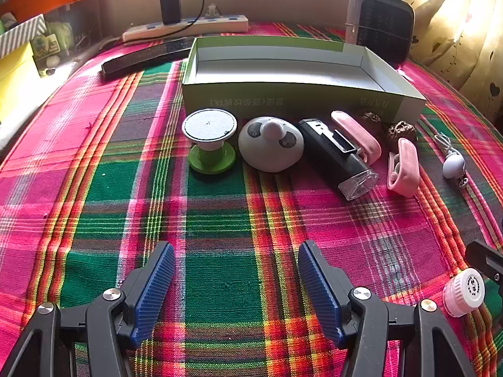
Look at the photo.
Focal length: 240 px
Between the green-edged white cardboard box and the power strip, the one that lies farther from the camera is the power strip.
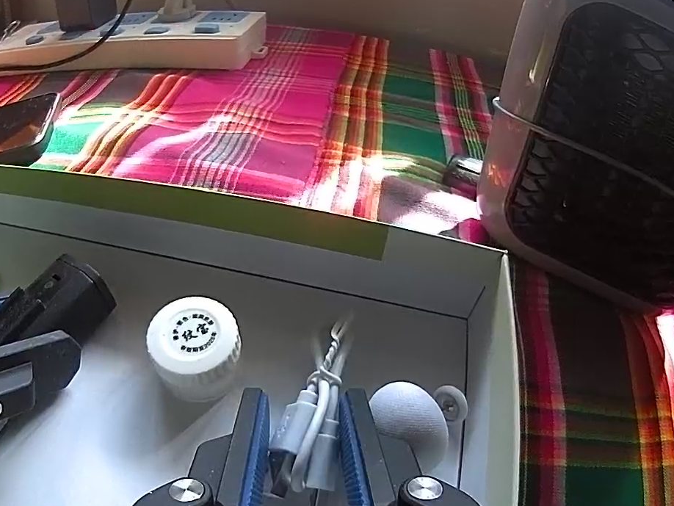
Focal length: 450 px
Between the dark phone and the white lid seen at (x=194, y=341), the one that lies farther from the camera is the dark phone.
